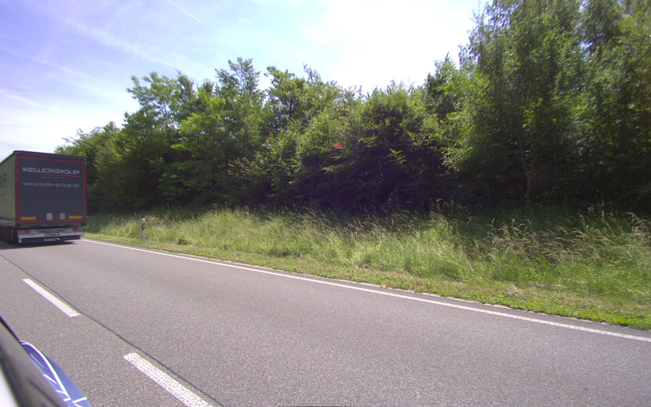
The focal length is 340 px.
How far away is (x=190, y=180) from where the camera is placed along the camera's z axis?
27524mm

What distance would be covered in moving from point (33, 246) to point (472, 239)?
18.3 meters

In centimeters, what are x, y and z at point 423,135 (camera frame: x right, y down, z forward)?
(399, -253, 1312)

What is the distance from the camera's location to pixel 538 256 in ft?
24.0

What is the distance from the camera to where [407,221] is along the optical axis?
12223mm

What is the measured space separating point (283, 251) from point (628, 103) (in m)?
11.1

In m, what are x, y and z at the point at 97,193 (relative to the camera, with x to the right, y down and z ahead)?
(-9.60, -0.38, 14.53)

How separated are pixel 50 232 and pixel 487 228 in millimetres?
16121

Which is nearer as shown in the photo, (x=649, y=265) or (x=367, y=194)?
(x=649, y=265)

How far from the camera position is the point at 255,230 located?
14.0 meters

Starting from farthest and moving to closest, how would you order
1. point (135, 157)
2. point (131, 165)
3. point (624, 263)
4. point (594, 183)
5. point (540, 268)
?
point (131, 165), point (135, 157), point (594, 183), point (540, 268), point (624, 263)

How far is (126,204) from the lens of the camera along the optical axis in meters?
33.7

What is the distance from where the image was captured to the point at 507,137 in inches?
469

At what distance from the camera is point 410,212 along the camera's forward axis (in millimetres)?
12816

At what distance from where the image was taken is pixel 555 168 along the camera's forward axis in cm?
1078

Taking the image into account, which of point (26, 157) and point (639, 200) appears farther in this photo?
point (26, 157)

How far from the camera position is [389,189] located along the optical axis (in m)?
14.9

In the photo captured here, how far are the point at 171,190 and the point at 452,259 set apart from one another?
23745 millimetres

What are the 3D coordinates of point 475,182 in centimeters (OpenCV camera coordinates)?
(551, -68, 1200)

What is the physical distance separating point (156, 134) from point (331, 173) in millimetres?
25980

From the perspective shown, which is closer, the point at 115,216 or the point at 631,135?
the point at 631,135

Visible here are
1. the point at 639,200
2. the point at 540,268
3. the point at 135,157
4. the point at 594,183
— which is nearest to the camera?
the point at 540,268

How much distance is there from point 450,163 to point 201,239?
36.1 feet
